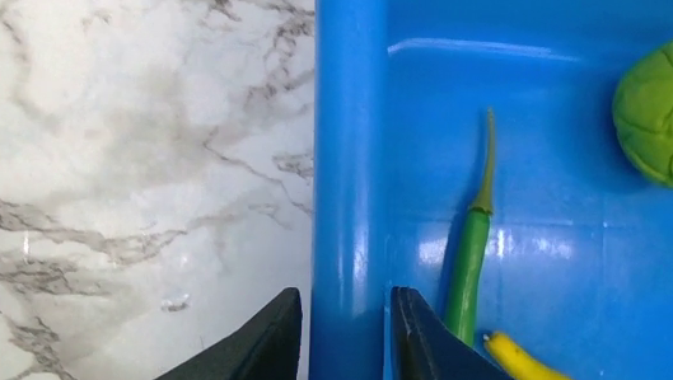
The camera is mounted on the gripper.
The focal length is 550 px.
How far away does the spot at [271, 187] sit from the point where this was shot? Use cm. approx. 25.4 centimetres
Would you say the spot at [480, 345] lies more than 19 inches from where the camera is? nope
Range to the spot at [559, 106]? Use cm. approx. 27.2 centimetres
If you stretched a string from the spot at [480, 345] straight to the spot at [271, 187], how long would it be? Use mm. approx. 123 millimetres
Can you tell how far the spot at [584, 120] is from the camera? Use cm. approx. 27.3 centimetres
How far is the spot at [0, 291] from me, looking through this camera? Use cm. approx. 23.6 centimetres
